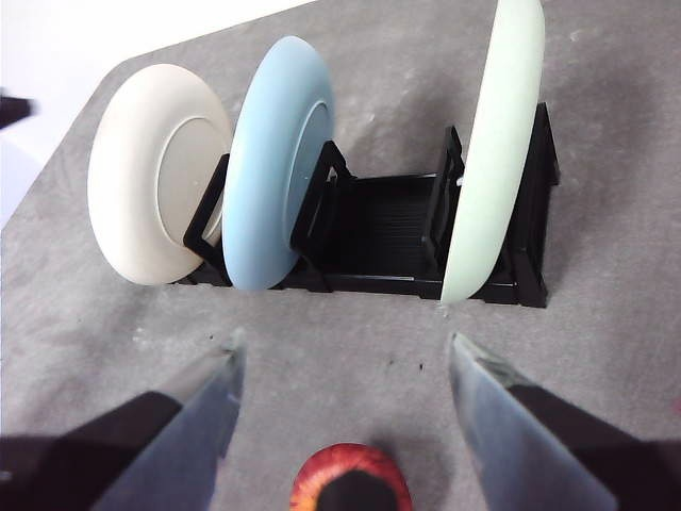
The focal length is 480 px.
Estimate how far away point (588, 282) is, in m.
0.332
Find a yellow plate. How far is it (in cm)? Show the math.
Pixel: (155, 202)
Edge pixels: (129, 280), (180, 67)
Span in pixels = √((180 - 129)² + (280 - 67)²) = 219 px
Physical span ≈ 19.2 cm
Depth = focal length · physical span / span in pixels = 480 · 19.2 / 219 = 42.1 cm
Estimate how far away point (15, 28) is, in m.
0.880
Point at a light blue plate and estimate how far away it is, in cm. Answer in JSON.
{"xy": [279, 160], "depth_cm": 30.6}
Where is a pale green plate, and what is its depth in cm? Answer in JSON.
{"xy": [496, 137], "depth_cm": 21.3}
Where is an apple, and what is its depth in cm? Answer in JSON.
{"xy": [350, 478], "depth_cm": 27.5}
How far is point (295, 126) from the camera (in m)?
0.315
